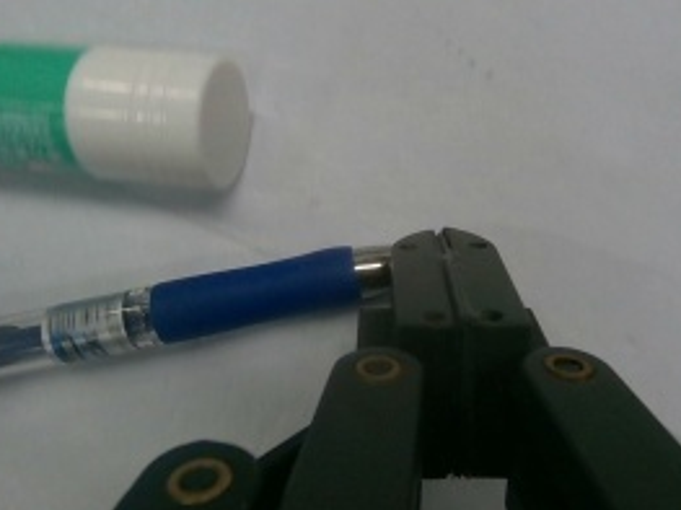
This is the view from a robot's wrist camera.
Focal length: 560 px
**Question:** Depth estimate for point 658,115, please. (in centimeters)
**Answer:** Point 658,115 has a depth from the camera of 11.3 cm.

**Question:** What's the z-distance of point 275,374 from the camera? (in centimeters)
**Answer:** The range from the camera to point 275,374 is 11.4 cm.

**Question:** what depth is point 568,97 at
(in centimeters)
**Answer:** The distance from the camera to point 568,97 is 11.7 cm.

